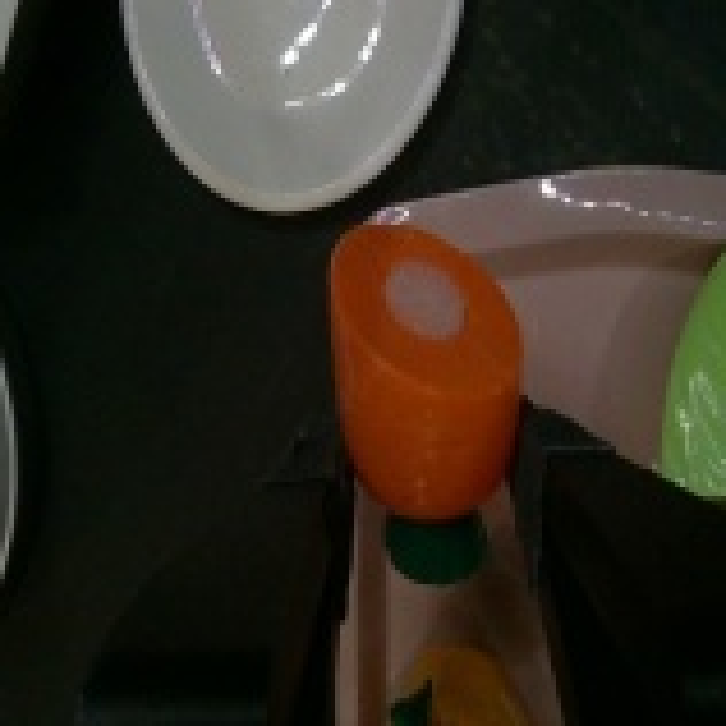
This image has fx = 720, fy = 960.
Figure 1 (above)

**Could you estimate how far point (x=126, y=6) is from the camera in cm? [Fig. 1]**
About 20.6 cm.

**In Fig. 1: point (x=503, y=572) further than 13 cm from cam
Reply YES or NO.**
YES.

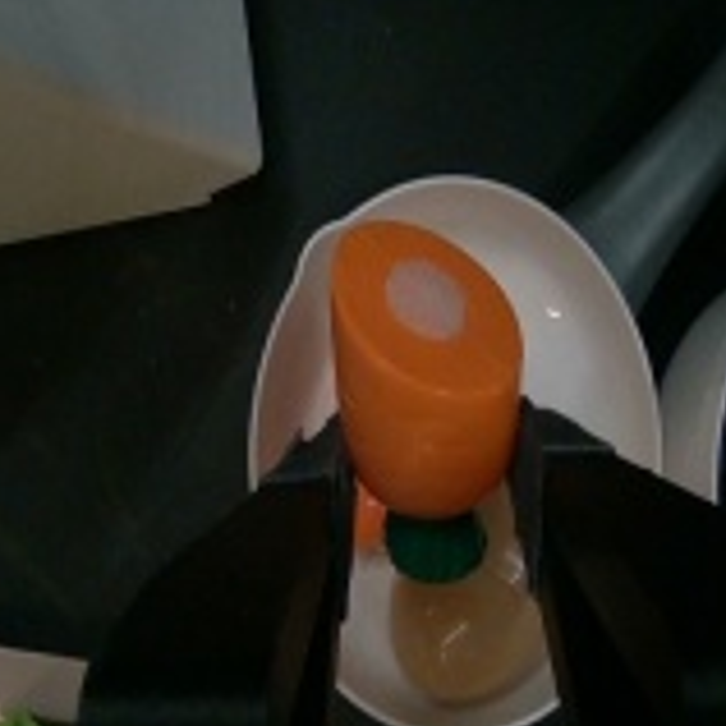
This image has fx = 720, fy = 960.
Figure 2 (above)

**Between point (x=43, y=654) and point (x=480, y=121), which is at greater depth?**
Point (x=480, y=121).

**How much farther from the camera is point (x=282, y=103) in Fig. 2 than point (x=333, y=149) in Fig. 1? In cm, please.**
3.5 cm.

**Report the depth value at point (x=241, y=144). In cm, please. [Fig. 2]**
About 20.1 cm.

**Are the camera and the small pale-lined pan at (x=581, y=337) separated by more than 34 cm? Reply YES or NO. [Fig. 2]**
NO.

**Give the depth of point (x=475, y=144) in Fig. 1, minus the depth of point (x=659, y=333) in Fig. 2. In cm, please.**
-3.7 cm.

